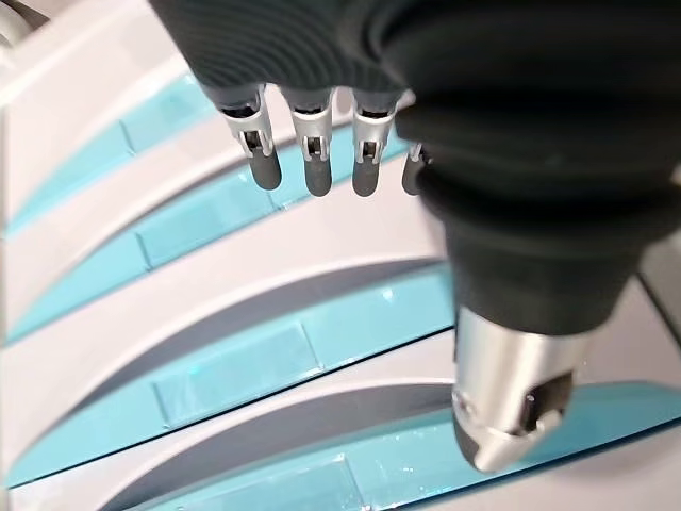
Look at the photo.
I want to know how far the blue drawer fronts seen at <233, 367> is from the spot at pixel <557, 439>. -> 5.9 inches
From the camera's point of view, is the blue drawer fronts seen at <233, 367> or the spot at pixel <557, 439> farther away? -> The blue drawer fronts seen at <233, 367>
Estimate the true distance between the spot at pixel <383, 475> and the spot at pixel <243, 181>. -> 7.0 inches
Please report the distance between the lens and the spot at pixel <383, 475>. -> 5.5 inches
How far does the spot at pixel <259, 446> sit from the spot at pixel <623, 392>? -> 6.2 inches
Can you tell how far the spot at pixel <623, 392> is from the camera? -> 4.9 inches
